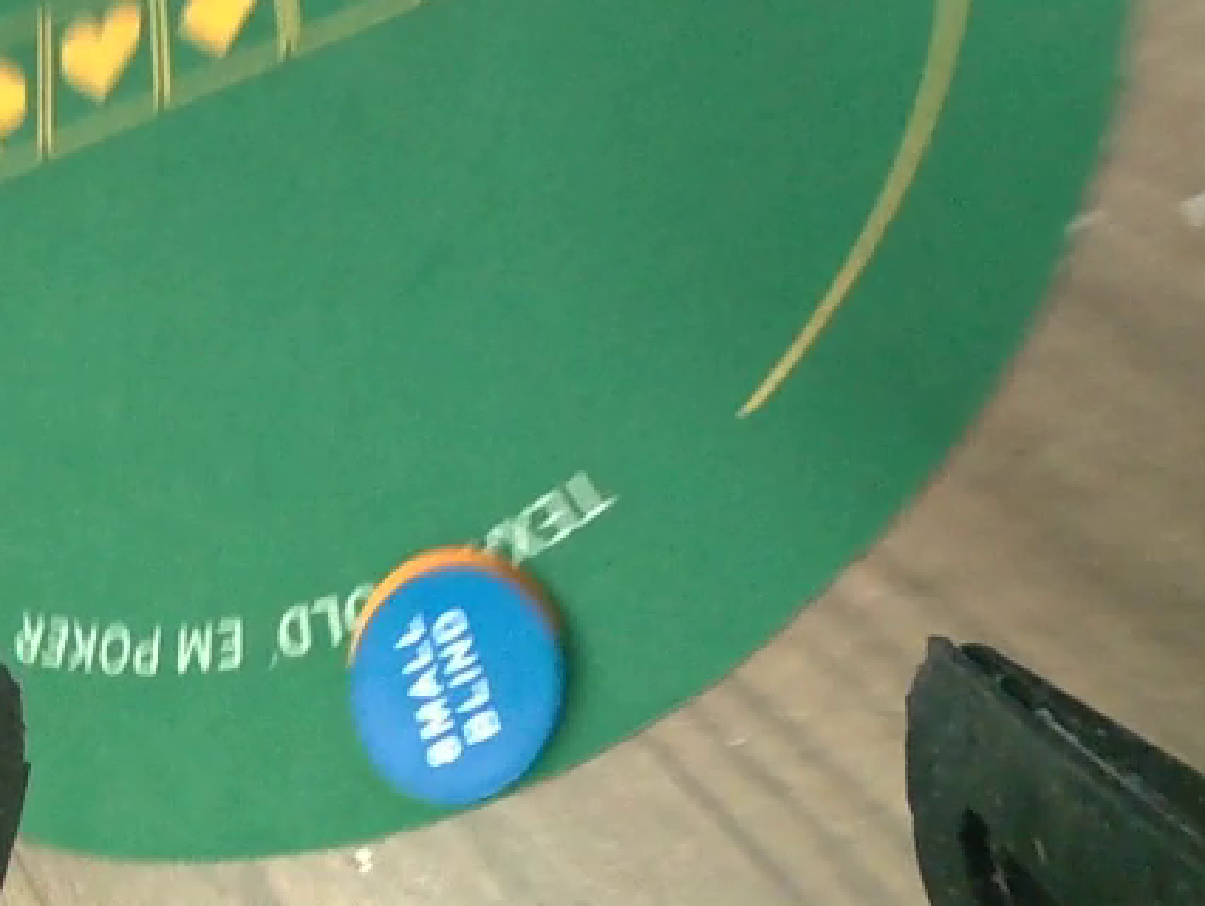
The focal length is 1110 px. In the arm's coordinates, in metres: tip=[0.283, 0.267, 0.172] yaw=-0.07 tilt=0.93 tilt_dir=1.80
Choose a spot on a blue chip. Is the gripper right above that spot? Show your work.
Blue chip: at (456, 666)
Going straight down, the gripper lands at: (737, 773)
Error right in the picture ≈ -0.056 m
Error up in the picture ≈ 0.022 m
Picture right, in the arm's axes = (cos(yaw), sin(yaw)) = (cos(-0.07), sin(-0.07)) = (0.998, -0.070)
Picture up, in the arm's axes = (-sin(yaw), cos(yaw)) = (0.070, 0.998)
Move = error right · picture right + error up · picture up = -0.056 · (0.998, -0.070) + 0.022 · (0.070, 0.998) = (-0.054, 0.026) m
New position = tip + move = (0.283, 0.267) + (-0.054, 0.026) = (0.229, 0.293) m
Length of the move = √((-0.054)² + 0.026²) = 0.060 m
Lined up (within 0.02 m)? 0.060 ≥ 0.02, so no
